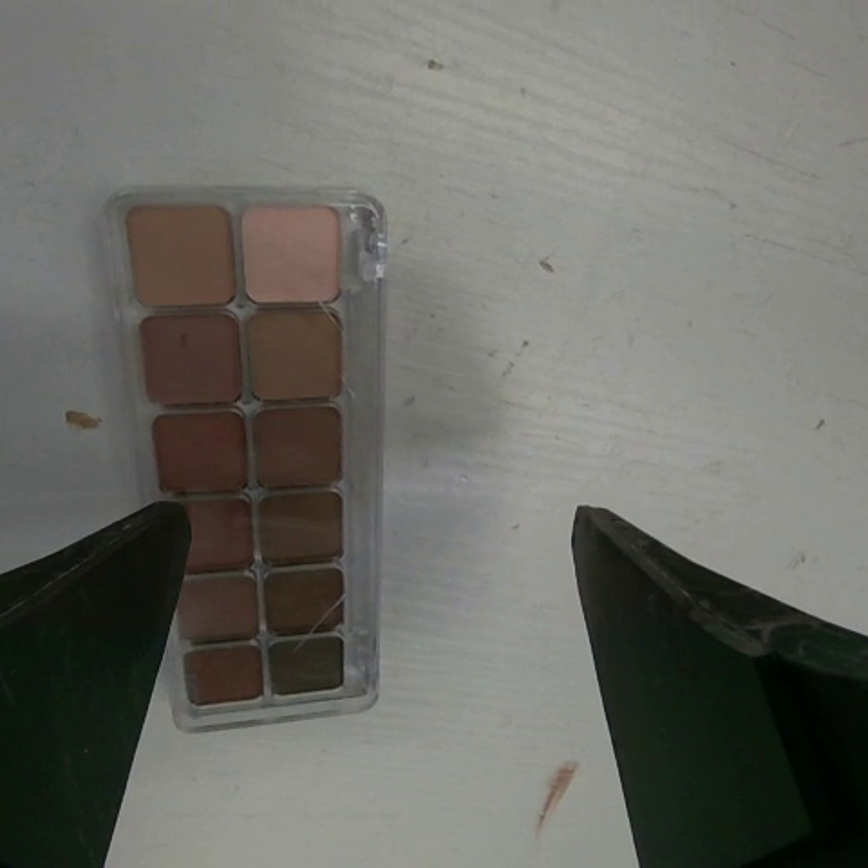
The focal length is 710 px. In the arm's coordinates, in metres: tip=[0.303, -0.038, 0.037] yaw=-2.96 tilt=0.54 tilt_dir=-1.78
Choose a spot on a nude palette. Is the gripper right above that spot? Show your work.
Nude palette: pixel (245, 462)
Spot straight below the gripper: (360, 477)
Error right in the picture ≈ -0.026 m
Error up in the picture ≈ 0.008 m
Picture right, in the arm's axes = (cos(yaw), sin(yaw)) = (cos(-2.96), sin(-2.96)) = (-0.984, -0.181)
Picture up, in the arm's axes = (-sin(yaw), cos(yaw)) = (0.181, -0.984)
Move = error right · picture right + error up · picture up = -0.026 · (-0.984, -0.181) + 0.008 · (0.181, -0.984) = (0.027, -0.003) m
Target = tip + move = (0.303, -0.038) + (0.027, -0.003) = (0.330, -0.041) m
Distance to move = √(0.027² + (-0.003)²) = 0.027 m
Lined up (within 0.02 m)? 0.027 ≥ 0.02, so no
